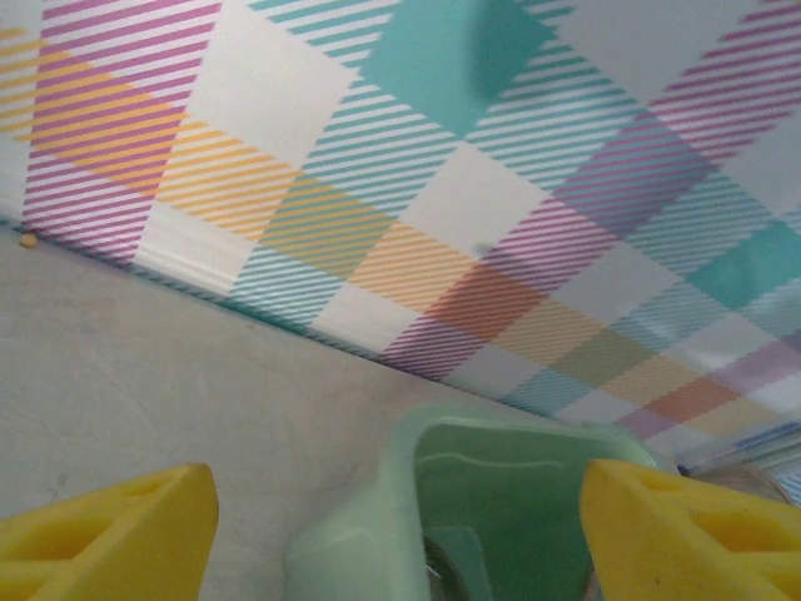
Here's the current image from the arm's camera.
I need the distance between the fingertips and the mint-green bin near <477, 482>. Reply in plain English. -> Distance from the fingertips to the mint-green bin near <477, 482>: 302 mm.
